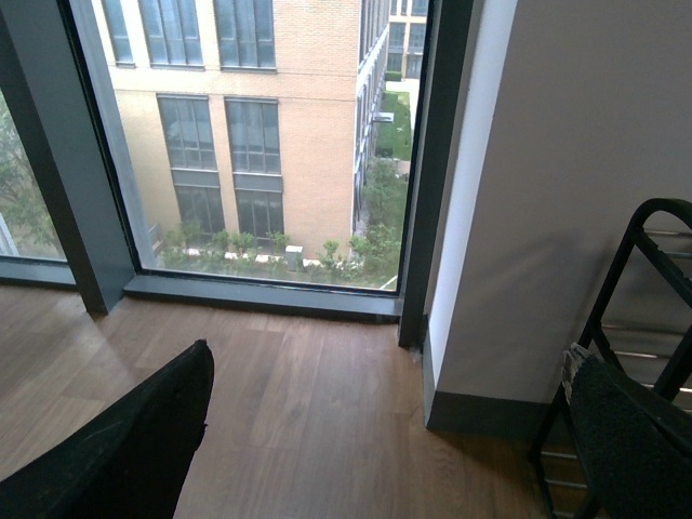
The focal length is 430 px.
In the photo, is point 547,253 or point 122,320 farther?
point 122,320

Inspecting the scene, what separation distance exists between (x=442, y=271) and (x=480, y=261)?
19.4 centimetres

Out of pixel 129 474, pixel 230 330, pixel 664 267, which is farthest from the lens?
pixel 230 330

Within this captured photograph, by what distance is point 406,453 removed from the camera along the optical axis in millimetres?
786

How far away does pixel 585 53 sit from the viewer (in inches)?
17.77

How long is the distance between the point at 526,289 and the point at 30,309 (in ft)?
4.08

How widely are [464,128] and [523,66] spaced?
0.709ft

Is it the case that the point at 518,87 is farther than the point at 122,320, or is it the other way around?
the point at 122,320

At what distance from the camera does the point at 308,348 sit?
1029 millimetres

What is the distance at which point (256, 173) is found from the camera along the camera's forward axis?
3.320ft

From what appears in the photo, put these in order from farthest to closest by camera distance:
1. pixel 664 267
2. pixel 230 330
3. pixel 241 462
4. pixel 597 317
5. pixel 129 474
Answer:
1. pixel 230 330
2. pixel 241 462
3. pixel 597 317
4. pixel 664 267
5. pixel 129 474

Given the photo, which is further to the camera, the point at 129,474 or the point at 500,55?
the point at 500,55

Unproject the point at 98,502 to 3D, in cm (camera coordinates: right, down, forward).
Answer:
(-3.5, 3.4, 6.1)

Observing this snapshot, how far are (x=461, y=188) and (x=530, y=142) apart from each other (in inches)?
6.94

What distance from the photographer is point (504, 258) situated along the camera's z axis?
0.61 meters

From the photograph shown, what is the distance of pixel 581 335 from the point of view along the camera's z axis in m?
0.62

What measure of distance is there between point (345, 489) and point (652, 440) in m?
0.75

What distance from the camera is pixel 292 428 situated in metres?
0.83

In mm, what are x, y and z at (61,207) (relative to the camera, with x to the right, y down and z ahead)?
(-650, -134, 976)

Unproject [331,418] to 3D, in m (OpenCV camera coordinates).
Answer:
(-0.028, 0.303, 0.850)

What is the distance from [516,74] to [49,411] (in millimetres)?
1014

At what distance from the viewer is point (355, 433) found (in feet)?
2.70

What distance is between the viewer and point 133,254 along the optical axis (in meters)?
1.20
